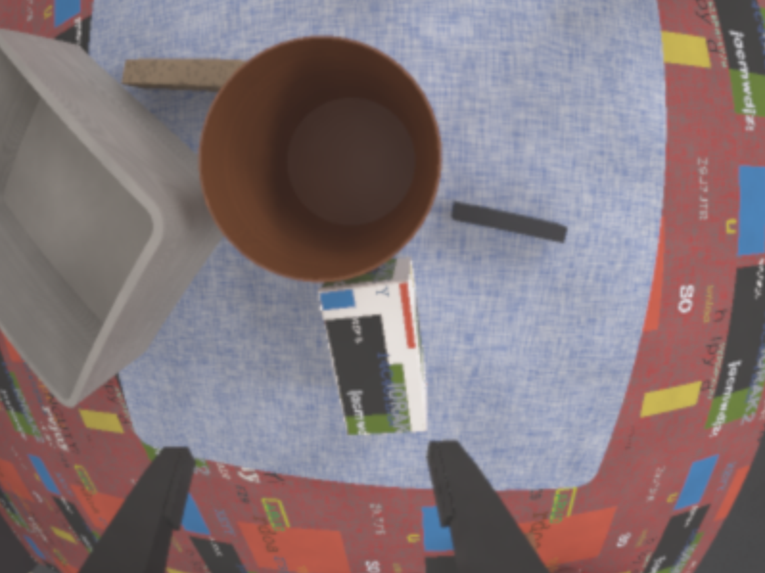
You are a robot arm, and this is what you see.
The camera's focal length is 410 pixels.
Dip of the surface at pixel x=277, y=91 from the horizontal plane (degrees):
85°
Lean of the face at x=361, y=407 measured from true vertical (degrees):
90°
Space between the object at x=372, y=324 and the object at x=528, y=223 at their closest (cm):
3 centimeters
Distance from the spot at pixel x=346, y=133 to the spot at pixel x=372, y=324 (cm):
11 centimeters
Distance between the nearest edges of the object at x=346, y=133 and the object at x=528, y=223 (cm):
2 centimeters
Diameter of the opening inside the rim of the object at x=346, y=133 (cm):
9 centimeters
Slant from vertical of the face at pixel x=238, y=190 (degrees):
4°
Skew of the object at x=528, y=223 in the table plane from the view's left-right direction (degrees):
9°
